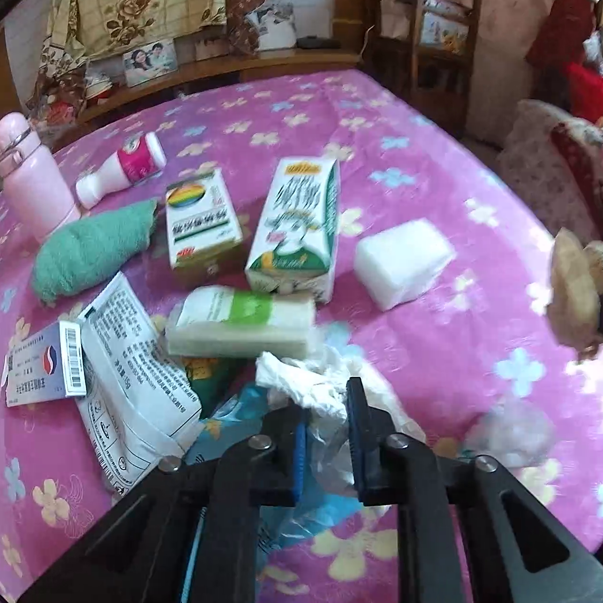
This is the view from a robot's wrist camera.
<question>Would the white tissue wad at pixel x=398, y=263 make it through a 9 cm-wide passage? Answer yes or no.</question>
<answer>yes</answer>
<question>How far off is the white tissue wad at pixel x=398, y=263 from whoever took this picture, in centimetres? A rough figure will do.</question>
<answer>approximately 17 cm</answer>
